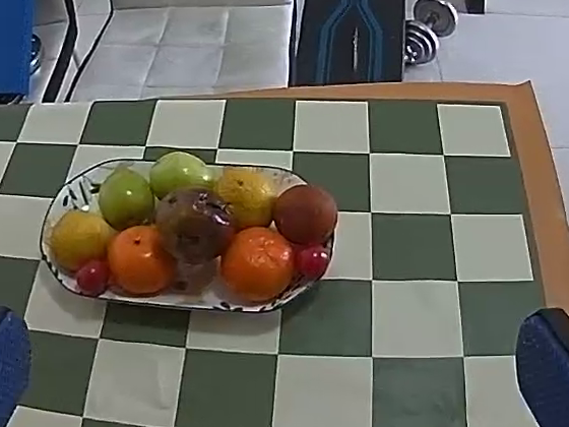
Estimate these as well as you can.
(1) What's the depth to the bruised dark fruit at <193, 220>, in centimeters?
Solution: Estimated at 50.3 centimeters.
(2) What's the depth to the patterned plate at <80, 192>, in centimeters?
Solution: Estimated at 61.7 centimeters.
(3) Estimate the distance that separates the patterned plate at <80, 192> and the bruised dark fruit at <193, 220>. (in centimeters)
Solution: Estimated: 17.4 centimeters.
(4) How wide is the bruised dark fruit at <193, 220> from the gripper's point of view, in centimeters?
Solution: About 6.1 centimeters, judging by the image.
